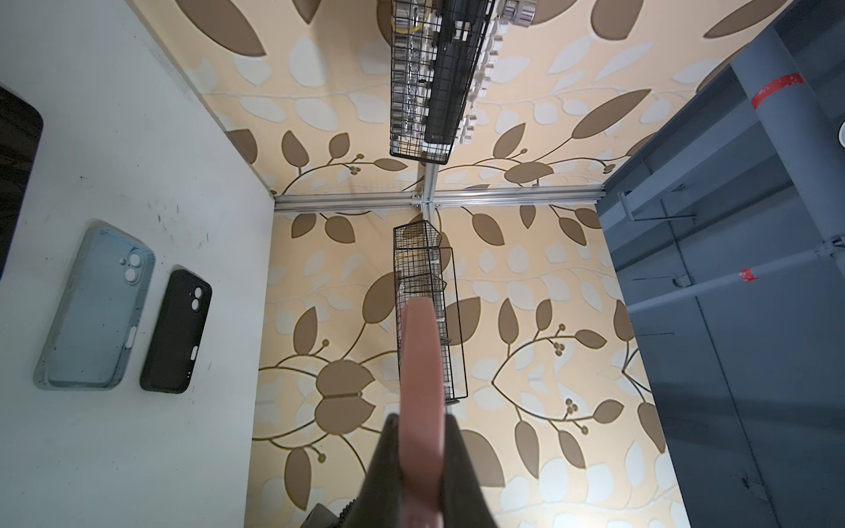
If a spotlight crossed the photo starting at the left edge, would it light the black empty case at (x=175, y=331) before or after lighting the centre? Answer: before
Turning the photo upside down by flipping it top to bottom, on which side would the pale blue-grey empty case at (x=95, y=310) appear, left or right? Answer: left
